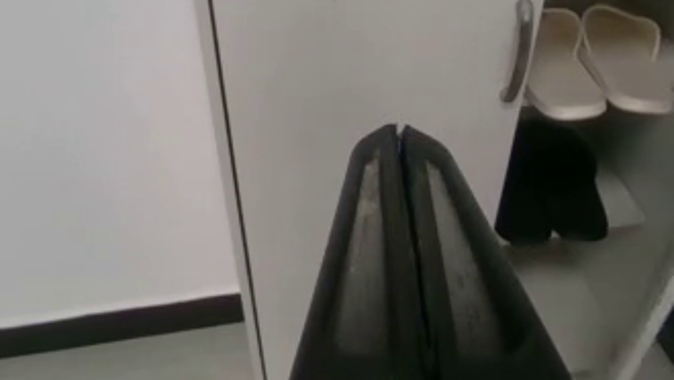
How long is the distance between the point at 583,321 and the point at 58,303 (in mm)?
836

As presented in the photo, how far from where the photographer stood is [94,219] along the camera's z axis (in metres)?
0.975

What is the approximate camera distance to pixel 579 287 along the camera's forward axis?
1.061m

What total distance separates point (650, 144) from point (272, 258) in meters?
0.516

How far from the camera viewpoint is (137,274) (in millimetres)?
1071

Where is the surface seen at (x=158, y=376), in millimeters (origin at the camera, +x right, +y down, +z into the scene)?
(-297, 311, 1112)

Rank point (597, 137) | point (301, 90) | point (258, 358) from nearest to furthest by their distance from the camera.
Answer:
point (301, 90) < point (258, 358) < point (597, 137)

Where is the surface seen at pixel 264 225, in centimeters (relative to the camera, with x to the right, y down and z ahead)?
(-6.6, 3.3, 61.0)

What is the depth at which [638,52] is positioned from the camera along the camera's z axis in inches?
27.92

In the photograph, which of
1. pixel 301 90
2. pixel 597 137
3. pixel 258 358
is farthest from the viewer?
pixel 597 137

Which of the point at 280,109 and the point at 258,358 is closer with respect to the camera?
the point at 280,109

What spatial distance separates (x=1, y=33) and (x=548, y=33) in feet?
2.027

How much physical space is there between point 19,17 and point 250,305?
42.1cm

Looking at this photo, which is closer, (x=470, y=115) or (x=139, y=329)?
(x=470, y=115)

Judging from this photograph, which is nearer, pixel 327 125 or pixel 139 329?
pixel 327 125

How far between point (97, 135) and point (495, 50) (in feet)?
1.834

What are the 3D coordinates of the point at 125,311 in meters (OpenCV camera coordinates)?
(-0.351, 0.202, 1.111)

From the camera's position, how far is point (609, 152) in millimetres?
936

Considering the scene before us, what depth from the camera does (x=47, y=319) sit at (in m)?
1.100

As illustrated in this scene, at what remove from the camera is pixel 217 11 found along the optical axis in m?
0.454

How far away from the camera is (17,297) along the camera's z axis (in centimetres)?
105.4

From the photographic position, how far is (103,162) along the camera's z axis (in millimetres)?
909

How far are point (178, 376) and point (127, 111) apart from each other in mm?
484
